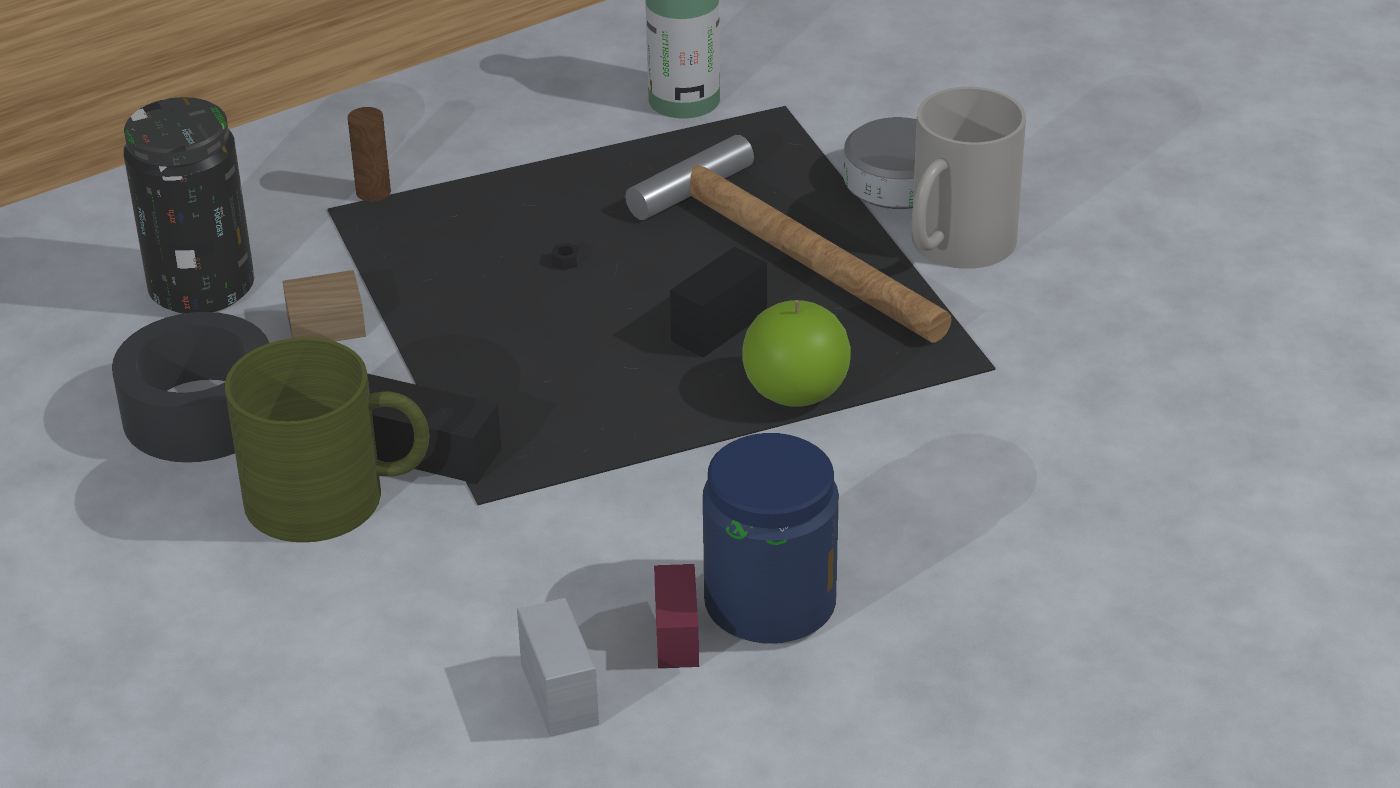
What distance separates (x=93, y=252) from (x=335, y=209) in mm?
186

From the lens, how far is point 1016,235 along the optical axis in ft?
6.470

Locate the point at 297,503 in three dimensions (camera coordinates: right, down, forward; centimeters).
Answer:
(-26.2, 7.1, 170.3)

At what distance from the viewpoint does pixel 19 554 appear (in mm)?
1718

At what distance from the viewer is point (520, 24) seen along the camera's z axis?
2.306 m

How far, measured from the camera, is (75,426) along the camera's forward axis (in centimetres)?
182.3

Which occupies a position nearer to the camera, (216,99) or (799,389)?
(799,389)

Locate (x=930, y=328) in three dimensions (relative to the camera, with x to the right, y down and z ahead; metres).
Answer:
(0.164, -0.047, 1.868)

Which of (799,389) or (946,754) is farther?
(799,389)

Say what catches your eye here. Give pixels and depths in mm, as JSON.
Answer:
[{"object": "mug", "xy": [316, 455], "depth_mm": 1681}, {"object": "block", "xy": [558, 667], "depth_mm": 1558}]

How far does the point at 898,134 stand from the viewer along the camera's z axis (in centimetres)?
203.6

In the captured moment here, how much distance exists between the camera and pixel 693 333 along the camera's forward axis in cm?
186.7

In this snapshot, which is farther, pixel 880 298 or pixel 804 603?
pixel 880 298

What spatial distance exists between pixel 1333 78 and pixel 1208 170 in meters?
0.183

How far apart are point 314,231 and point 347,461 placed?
14.10 inches

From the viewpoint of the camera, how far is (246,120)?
219.2 cm

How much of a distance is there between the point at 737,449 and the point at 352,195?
553 mm

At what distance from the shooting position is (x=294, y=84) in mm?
2201
